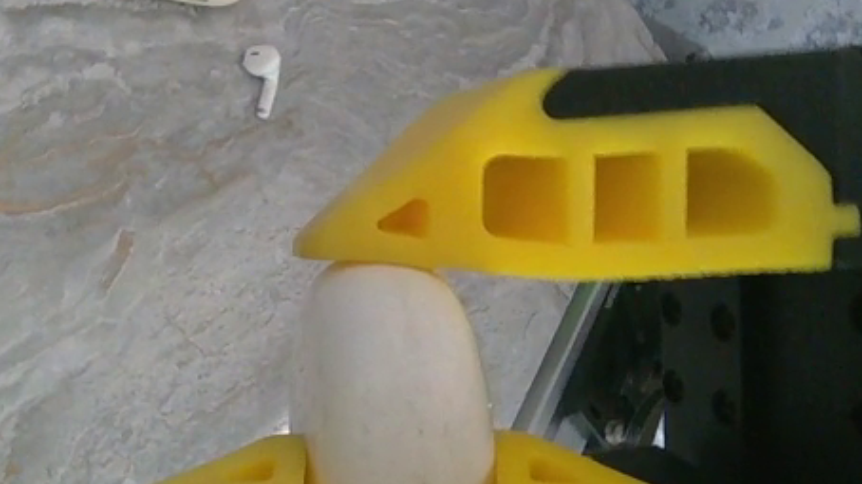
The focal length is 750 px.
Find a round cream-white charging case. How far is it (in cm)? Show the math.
Location: (395, 409)
Opposite edges: (308, 459), (494, 459)
Size in the image = 494 − 308 = 186 px
Physical size ≈ 1.8 cm
Distance from the camera = focal length × physical size ÷ size in the image = 750 × 1.8 ÷ 186 = 7.3 cm
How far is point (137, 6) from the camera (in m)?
0.305
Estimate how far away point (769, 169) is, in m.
0.078
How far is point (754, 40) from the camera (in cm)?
60.5
